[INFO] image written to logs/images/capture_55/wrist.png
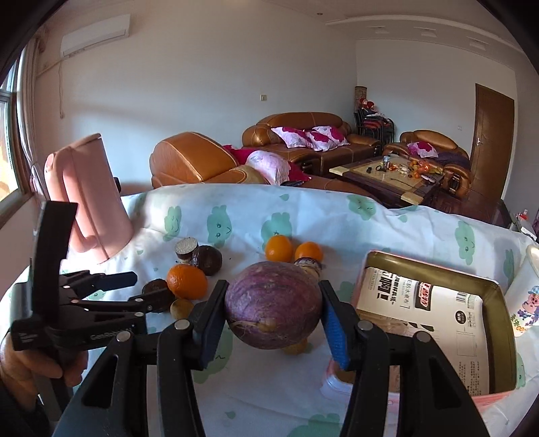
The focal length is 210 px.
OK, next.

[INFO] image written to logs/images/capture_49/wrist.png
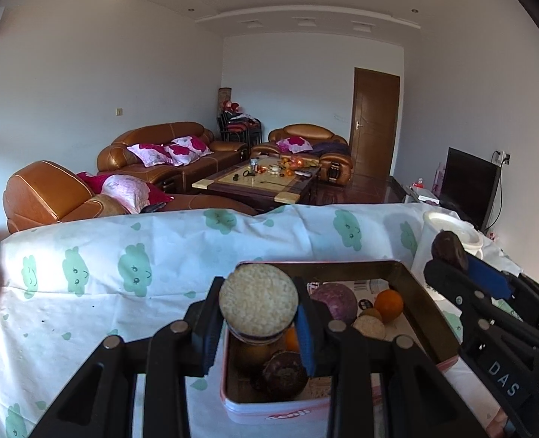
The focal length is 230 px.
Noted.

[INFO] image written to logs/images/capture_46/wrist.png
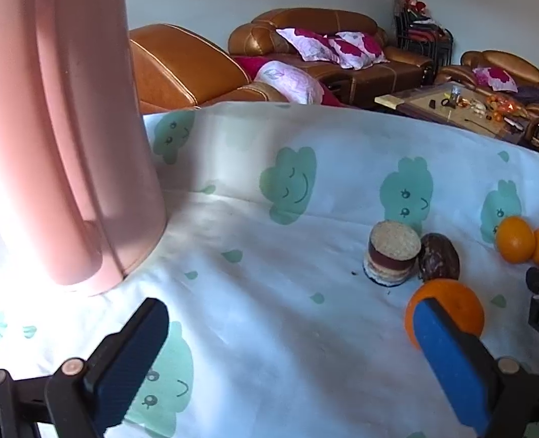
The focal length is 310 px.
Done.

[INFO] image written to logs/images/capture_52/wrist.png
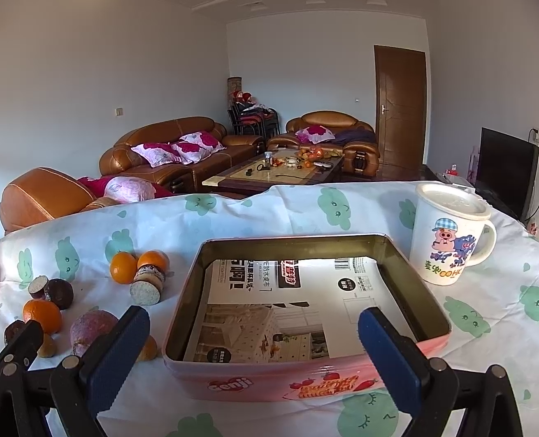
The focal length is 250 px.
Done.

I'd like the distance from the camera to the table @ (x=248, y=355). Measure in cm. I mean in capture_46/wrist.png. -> 15.3 cm.
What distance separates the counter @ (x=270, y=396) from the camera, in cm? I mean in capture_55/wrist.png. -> 13.0 cm.
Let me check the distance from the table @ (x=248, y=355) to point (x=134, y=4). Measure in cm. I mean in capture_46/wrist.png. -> 230.2 cm.
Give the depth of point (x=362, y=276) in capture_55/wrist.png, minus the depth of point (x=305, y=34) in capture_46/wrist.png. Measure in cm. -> -193.2 cm.
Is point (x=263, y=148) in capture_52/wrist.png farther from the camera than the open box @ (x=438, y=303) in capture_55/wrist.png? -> Yes.
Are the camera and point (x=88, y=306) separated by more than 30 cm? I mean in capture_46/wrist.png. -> No.
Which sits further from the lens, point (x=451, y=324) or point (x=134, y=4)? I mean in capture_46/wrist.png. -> Point (x=134, y=4).
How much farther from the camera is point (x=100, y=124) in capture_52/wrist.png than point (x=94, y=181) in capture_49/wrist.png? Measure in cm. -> 104.9 cm.
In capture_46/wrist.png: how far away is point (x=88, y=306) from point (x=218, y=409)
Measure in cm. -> 11.0 cm.
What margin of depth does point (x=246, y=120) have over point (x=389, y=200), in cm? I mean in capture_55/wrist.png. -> 117.1 cm.
